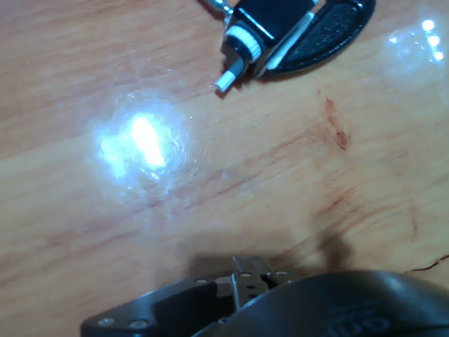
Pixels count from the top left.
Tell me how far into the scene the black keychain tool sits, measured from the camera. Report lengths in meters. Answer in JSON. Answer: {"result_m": 0.322}
